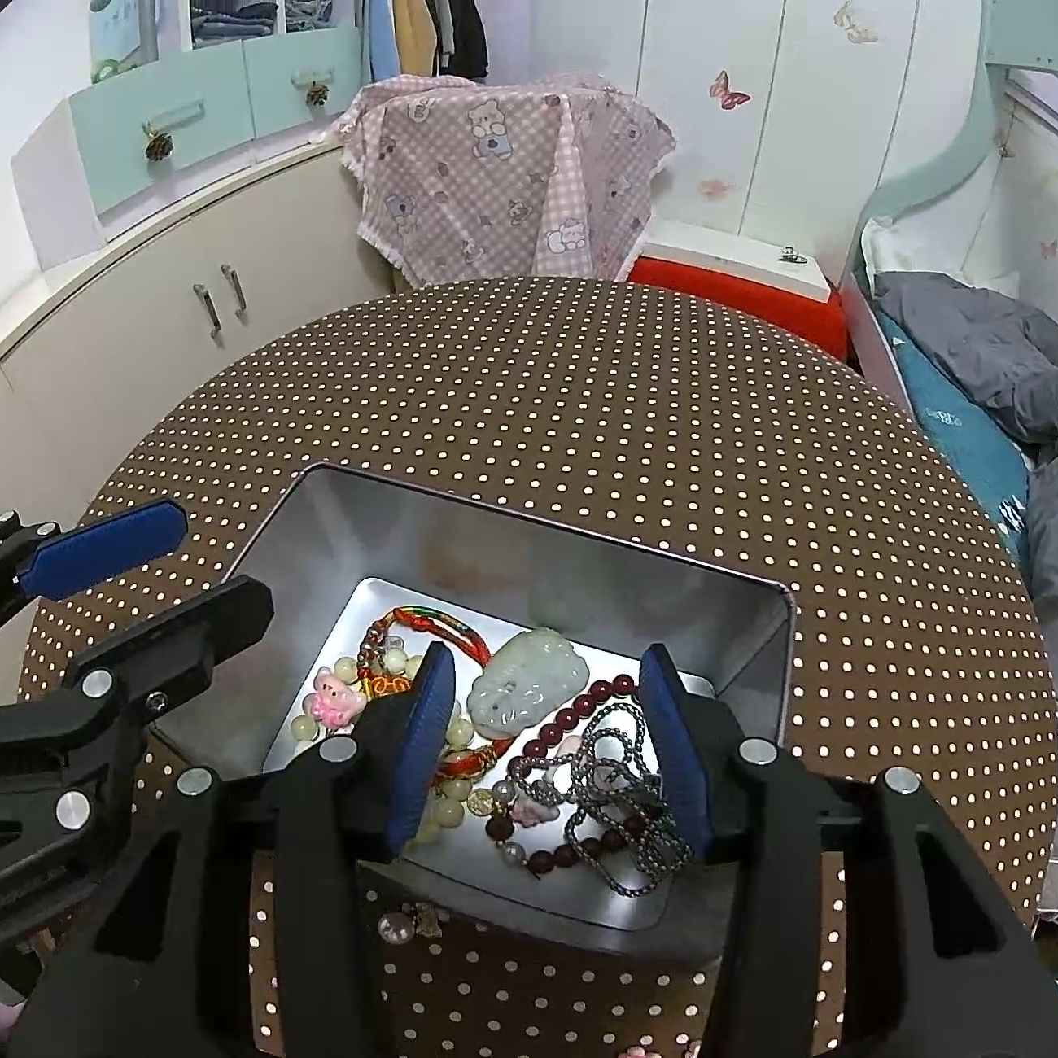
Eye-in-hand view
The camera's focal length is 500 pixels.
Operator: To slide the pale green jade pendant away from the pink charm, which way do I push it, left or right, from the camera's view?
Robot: right
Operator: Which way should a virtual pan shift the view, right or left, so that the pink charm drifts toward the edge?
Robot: right
